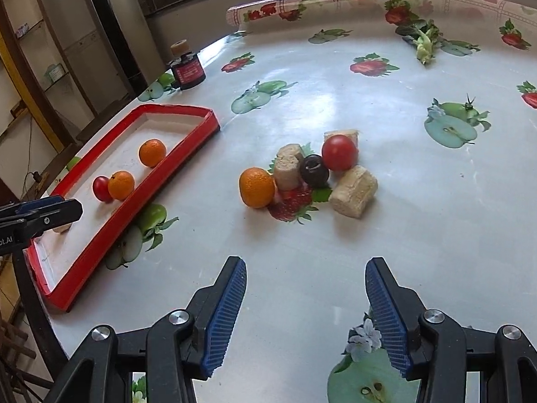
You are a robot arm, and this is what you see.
The answer for where the leafy vegetable is vertically in the image relative to the red tomato at (340, 152) is up.
Carrying the leafy vegetable to the red-rimmed white tray at (188, 151) means a horizontal move to the left in the frame.
Which way the leafy vegetable moves to reach the red tomato at (340, 152), left or right in the image: left.
The side of the image the dark plum must move toward to reach the leafy vegetable is the right.
the red tomato at (340, 152) is the destination; in depth from the camera, the leafy vegetable goes closer
toward the leafy vegetable, the camera-relative depth direction for the dark plum: farther
